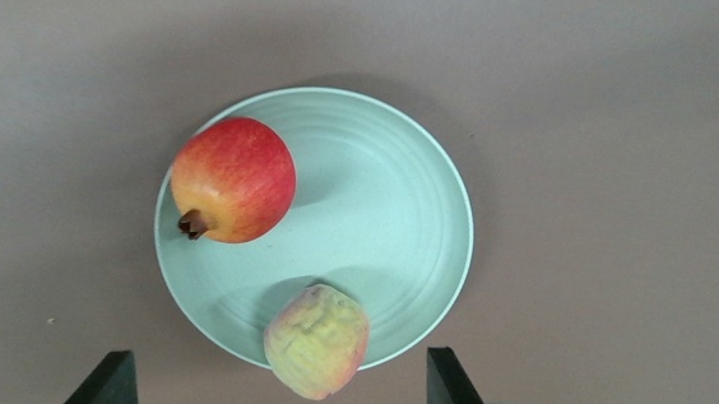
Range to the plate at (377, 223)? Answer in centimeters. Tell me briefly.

The estimated depth of the plate at (377, 223) from the camera is 37.0 centimeters.

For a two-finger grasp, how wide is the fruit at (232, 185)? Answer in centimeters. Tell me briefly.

Width-wise, the fruit at (232, 185) comes in at 7.5 centimeters.

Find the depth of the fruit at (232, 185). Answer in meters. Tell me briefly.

The fruit at (232, 185) has a depth from the camera of 0.286 meters.

